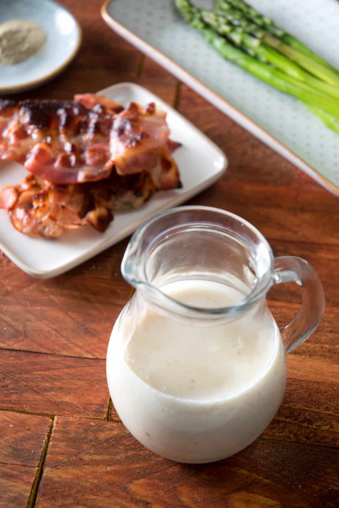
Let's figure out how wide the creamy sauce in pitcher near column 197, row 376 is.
8.1cm
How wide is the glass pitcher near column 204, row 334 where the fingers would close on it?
I'd say 8.2cm.
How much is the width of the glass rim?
Just about 6.2cm.
